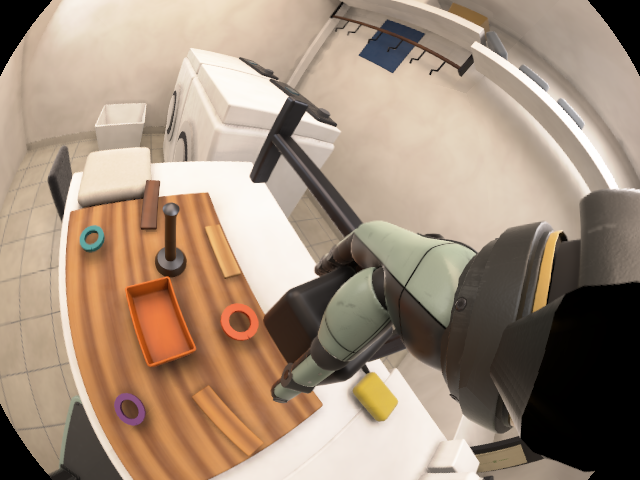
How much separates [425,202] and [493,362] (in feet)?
5.896

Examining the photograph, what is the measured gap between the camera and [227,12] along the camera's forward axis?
1076 mm

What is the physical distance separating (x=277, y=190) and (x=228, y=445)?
3.572 feet

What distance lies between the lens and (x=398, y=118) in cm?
158.3

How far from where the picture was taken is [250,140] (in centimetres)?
75.0

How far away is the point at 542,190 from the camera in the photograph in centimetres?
91.6

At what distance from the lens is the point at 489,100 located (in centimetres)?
102.7

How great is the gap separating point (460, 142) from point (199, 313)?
1826 mm

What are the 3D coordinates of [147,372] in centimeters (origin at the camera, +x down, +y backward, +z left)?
(21.5, -22.5, 28.0)

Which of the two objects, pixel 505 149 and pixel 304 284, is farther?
pixel 505 149

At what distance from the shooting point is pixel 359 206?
80.08 inches

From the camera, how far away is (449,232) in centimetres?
149.6

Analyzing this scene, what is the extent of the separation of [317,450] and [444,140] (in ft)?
6.190

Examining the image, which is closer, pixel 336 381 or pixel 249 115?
pixel 336 381

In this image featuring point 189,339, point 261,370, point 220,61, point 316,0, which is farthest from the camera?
point 316,0

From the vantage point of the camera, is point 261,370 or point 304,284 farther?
point 261,370

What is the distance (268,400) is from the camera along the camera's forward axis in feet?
1.011

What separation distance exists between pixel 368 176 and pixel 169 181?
1709mm

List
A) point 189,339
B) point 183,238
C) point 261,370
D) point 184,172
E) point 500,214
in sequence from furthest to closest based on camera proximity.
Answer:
1. point 500,214
2. point 184,172
3. point 183,238
4. point 261,370
5. point 189,339

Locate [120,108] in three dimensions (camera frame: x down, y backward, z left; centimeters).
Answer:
(-129.3, -118.8, 196.1)

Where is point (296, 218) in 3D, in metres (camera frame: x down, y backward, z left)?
(-0.211, -2.110, 0.230)

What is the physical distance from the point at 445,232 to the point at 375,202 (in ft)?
2.252

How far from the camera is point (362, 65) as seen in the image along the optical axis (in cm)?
165.3
